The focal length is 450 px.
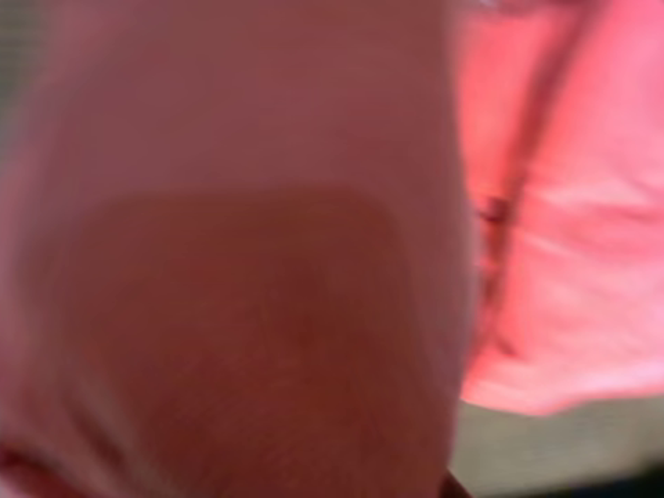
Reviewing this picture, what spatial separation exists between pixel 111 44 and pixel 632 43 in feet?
0.68

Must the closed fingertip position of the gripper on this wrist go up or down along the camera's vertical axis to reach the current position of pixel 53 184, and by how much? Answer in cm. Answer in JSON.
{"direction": "up", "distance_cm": 5.7}

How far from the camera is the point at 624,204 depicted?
211mm

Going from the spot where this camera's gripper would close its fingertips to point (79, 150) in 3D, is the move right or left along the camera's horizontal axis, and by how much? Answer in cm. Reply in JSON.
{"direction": "left", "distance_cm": 9.3}

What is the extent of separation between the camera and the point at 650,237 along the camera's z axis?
8.71 inches

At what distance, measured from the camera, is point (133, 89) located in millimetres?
160

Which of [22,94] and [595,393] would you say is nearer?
[22,94]

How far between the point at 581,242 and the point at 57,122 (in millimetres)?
231

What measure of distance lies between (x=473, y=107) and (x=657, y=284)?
0.15 metres

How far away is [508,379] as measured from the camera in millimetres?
243

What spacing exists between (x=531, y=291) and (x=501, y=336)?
0.03 m

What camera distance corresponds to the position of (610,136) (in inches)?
7.75

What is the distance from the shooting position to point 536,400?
0.25 metres

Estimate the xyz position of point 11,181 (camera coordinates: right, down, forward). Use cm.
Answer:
(-11.7, -2.5, 16.8)

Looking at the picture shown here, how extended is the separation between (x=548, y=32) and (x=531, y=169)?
0.187 ft

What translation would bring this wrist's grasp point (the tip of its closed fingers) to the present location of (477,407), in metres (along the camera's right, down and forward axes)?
(0.089, 0.067, 0.185)

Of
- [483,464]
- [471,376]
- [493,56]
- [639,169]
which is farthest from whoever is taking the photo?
[483,464]

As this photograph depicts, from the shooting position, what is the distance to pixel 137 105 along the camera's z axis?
0.530ft

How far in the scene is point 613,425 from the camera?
31.5 cm

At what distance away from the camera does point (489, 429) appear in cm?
29.1

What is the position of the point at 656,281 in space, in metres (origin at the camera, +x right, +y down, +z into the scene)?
(0.175, 0.018, 0.233)

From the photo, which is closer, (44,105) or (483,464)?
(44,105)

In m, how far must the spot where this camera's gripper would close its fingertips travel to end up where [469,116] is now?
0.14

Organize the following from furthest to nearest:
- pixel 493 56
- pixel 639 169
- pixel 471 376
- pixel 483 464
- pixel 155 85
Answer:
1. pixel 483 464
2. pixel 471 376
3. pixel 639 169
4. pixel 493 56
5. pixel 155 85

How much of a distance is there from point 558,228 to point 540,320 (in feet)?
0.17

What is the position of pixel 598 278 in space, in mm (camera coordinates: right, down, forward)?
(138, 15, 226)

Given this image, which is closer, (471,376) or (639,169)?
(639,169)
